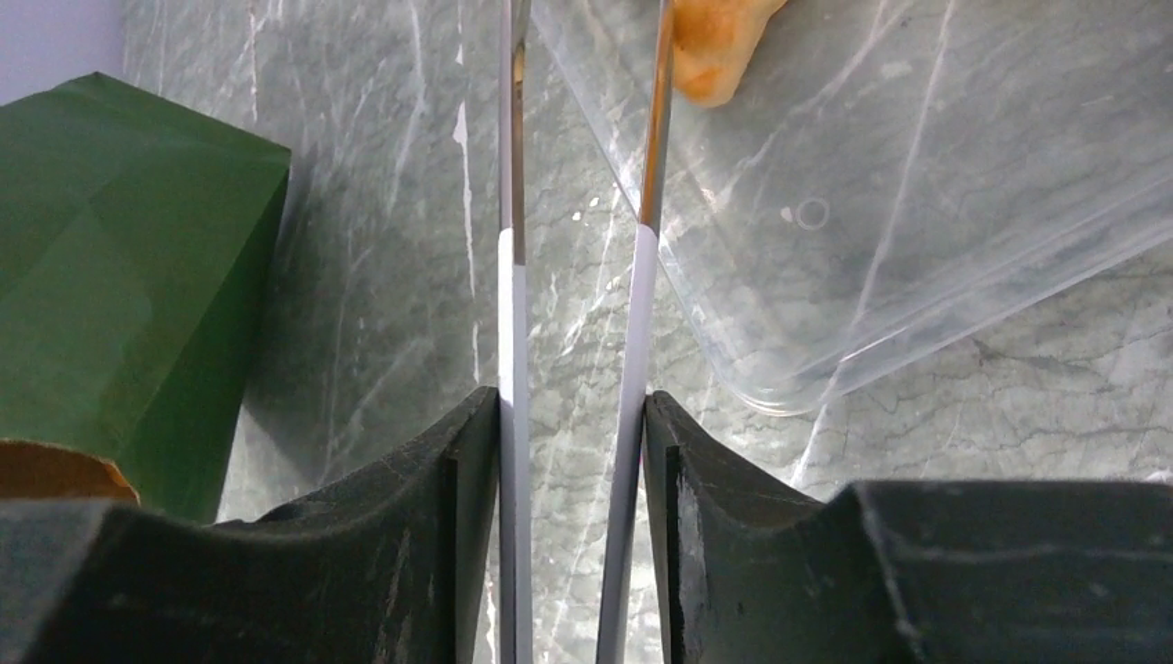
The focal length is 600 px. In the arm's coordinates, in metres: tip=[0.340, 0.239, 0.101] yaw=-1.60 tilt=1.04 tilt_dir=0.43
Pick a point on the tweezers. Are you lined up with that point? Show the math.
Tweezers: at (636, 345)
Going straight down, the gripper lands at: (732, 382)
Gap right in the picture: about 0.016 m (measured in the arm's xy plane; from this camera angle, the point appears left of the landing spot)
Gap up in the picture: about 0.015 m
Picture right, in the arm's axes = (cos(yaw), sin(yaw)) = (cos(-1.60), sin(-1.60)) = (-0.029, -1.000)
Picture up, in the arm's axes = (-sin(yaw), cos(yaw)) = (1.000, -0.029)
Move = gap right * picture right + gap up * picture up = 0.016 * (-0.029, -1.000) + 0.015 * (1.000, -0.029) = (0.015, -0.016) m
Target = tip + move = (0.340, 0.239) + (0.015, -0.016) = (0.355, 0.223) m
Length of the move = sqrt(0.015^2 + (-0.016)^2) = 0.022 m
Lined up (within 0.02 m)? 0.022 >= 0.02, so no
